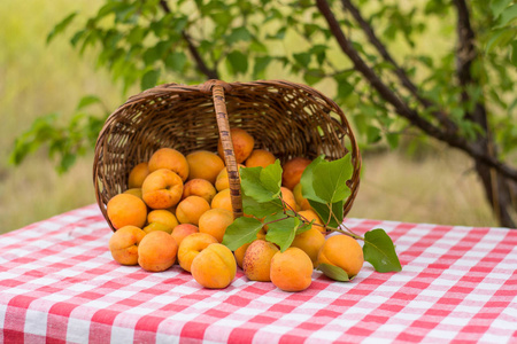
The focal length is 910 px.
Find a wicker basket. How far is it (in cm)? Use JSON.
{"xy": [213, 119], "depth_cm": 110.4}
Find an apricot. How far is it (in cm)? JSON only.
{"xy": [342, 253], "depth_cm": 91.6}
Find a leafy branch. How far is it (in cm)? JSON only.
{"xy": [292, 221], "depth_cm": 93.2}
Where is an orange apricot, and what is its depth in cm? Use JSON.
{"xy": [214, 266], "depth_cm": 89.4}
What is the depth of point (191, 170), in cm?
106.9
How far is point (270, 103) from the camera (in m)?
1.066
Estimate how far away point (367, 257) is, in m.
0.950
